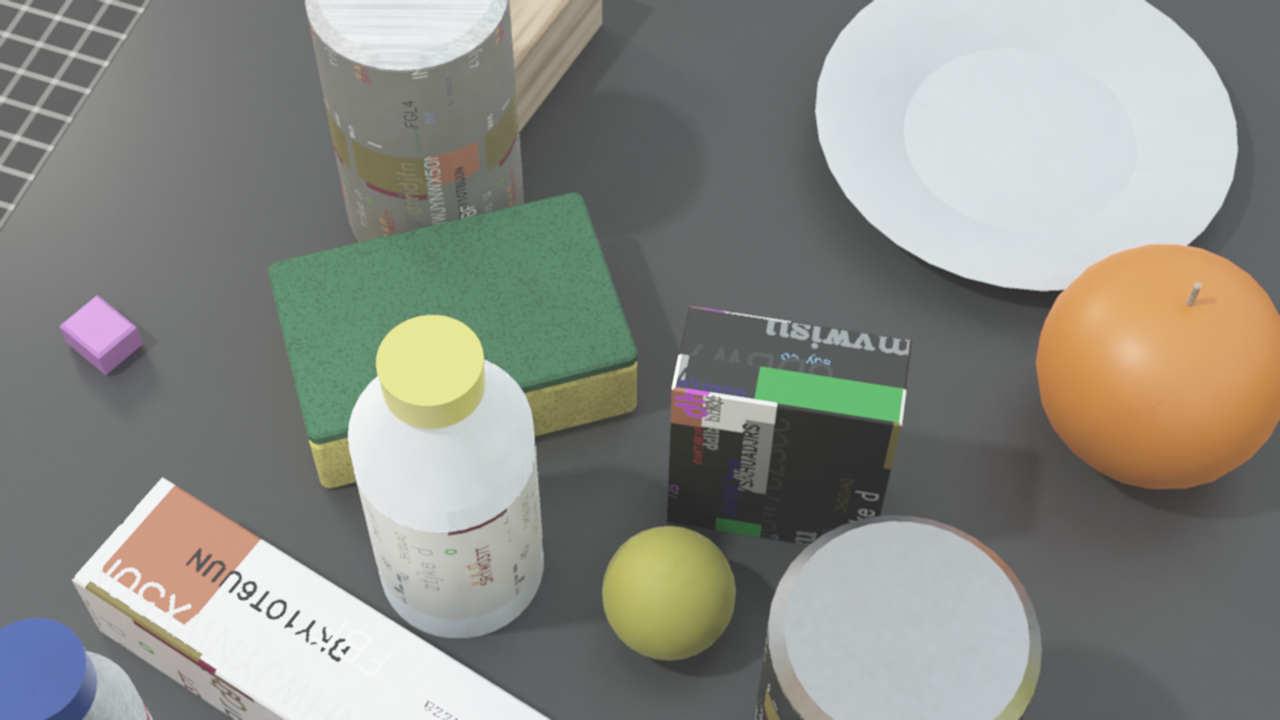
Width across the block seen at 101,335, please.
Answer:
From the image, the width of the block seen at 101,335 is estimated at 24 millimeters.
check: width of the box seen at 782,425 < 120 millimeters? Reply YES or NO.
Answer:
YES.
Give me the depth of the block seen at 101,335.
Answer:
Along the camera's viewing axis, the block seen at 101,335 is 692 millimeters out.
